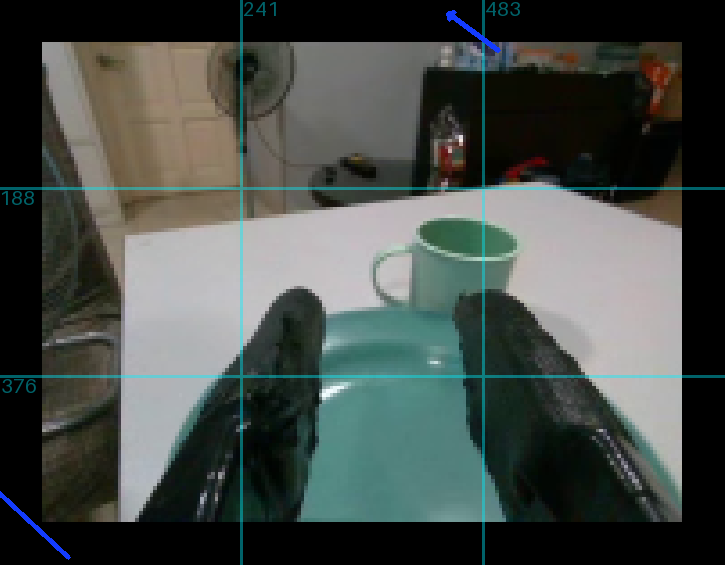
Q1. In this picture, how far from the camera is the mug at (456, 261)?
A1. 11.2 inches.

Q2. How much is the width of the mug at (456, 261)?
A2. 3.9 inches.

